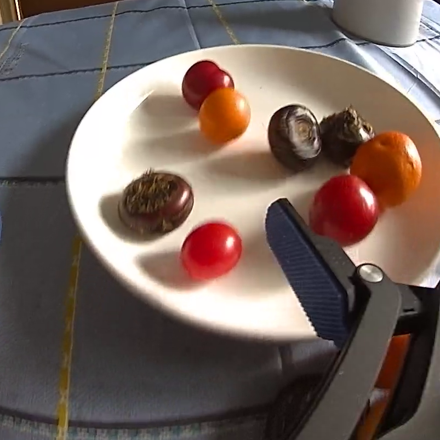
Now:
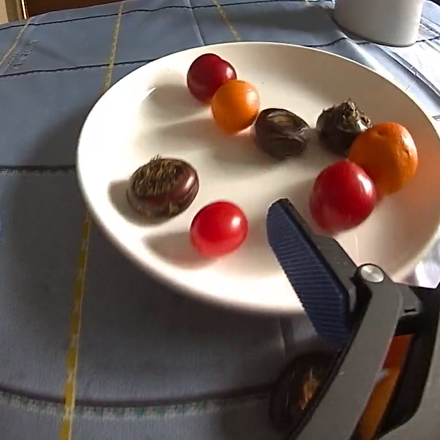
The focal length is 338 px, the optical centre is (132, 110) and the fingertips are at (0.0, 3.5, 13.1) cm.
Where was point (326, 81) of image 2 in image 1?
[326, 85]
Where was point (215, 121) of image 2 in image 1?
[204, 133]
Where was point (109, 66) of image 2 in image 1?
[102, 70]
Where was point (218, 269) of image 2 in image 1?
[214, 290]
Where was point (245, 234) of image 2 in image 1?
[239, 255]
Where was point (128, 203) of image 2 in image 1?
[120, 219]
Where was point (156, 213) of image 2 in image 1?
[149, 230]
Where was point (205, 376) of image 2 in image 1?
[200, 398]
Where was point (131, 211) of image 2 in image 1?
[123, 228]
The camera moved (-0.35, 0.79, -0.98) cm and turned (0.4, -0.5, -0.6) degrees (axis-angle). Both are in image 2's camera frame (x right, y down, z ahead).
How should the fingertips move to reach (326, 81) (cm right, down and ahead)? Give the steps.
Same point in image 1: (326, 85)
Lens distortion: too large to triangulate
Depth ≈ 26.7 cm
Right of the camera ≈ 17.5 cm
Down from the camera ≈ -2.6 cm
From the fingertips = (right, down, depth) - fingertips = (17.5, -2.6, 26.7) - (0.0, 3.5, 13.1) = (17.5, -6.1, 13.6) cm
Would the fingertips close on that exact spot? no
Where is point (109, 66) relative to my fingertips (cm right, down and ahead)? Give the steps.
Same point in image 1: (102, 70)
Lens distortion: small
With the camera's turn undone = (102, 70) rotated by (-0.4, 0.5, 0.6) degrees = (105, 72)
Shift in y = 72 - 66 = 6 px, too small to triangulate
Depth ≈ 37.8 cm
Right of the camera = (x - centre x) × depth / focal length = (109 - 132) × 37.8 / 338 = -2.6 cm
Down from the camera = (y - centre y) × depth / focal length = (66 - 110) × 37.8 / 338 = -4.9 cm
From the fingertips = (right, down, depth) - fingertips = (-2.6, -4.9, 37.8) - (0.0, 3.5, 13.1) = (-2.6, -8.4, 24.7) cm
Would the fingertips close on that exact spot? no
